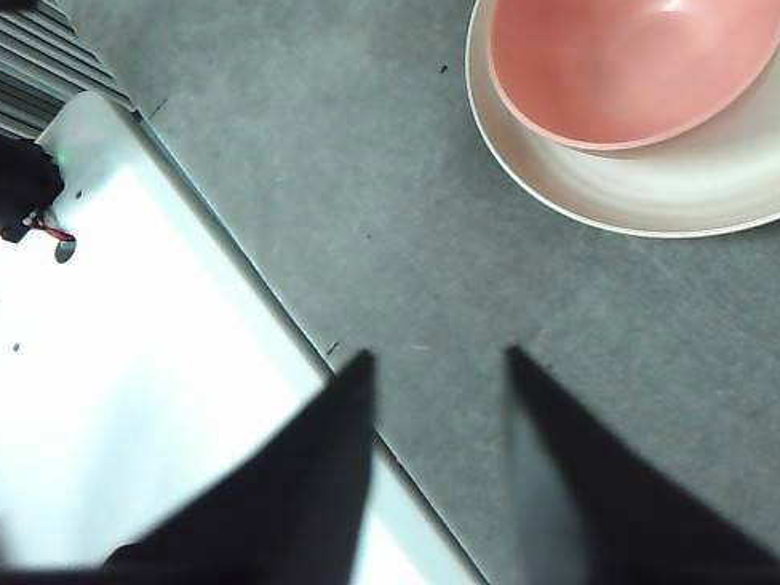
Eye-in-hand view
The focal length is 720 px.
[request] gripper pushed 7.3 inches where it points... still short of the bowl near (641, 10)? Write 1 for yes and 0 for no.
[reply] 1
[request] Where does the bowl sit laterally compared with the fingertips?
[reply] Roughly 3.8 inches to the right.
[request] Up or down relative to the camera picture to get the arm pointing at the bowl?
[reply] Move the hand up.
